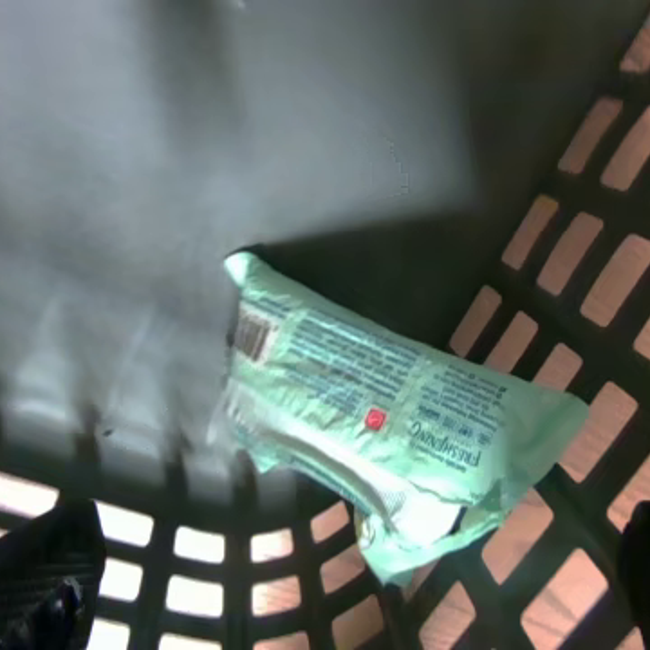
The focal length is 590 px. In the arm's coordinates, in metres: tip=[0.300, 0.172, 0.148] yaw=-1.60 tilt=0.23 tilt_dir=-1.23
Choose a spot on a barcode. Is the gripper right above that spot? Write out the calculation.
Barcode: at (255, 327)
Spot straight below the gripper: (287, 322)
Error right in the picture ≈ -0.009 m
Error up in the picture ≈ -0.003 m
Picture right, in the arm's axes = (cos(yaw), sin(yaw)) = (cos(-1.60), sin(-1.60)) = (-0.029, -1.000)
Picture up, in the arm's axes = (-sin(yaw), cos(yaw)) = (1.000, -0.029)
Move = error right × picture right + error up × picture up = -0.009 × (-0.029, -1.000) + (-0.003) × (1.000, -0.029) = (-0.003, 0.009) m
Target = tip + move = (0.300, 0.172) + (-0.003, 0.009) = (0.297, 0.181) m
Length of the move = √((-0.003)² + 0.009²) = 0.009 m
Lined up (within 0.02 m)? 0.009 < 0.02, so yes
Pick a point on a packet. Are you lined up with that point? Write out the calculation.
Packet: at (419, 432)
Spot straight below the gripper: (287, 322)
Error right in the picture ≈ 0.034 m
Error up in the picture ≈ -0.024 m
Picture right, in the arm's axes = (cos(yaw), sin(yaw)) = (cos(-1.60), sin(-1.60)) = (-0.029, -1.000)
Picture up, in the arm's axes = (-sin(yaw), cos(yaw)) = (1.000, -0.029)
Move = error right × picture right + error up × picture up = 0.034 × (-0.029, -1.000) + (-0.024) × (1.000, -0.029) = (-0.025, -0.033) m
Target = tip + move = (0.300, 0.172) + (-0.025, -0.033) = (0.275, 0.139) m
Length of the move = √((-0.025)² + (-0.033)²) = 0.041 m
Lined up (within 0.02 m)? 0.041 ≥ 0.02, so no
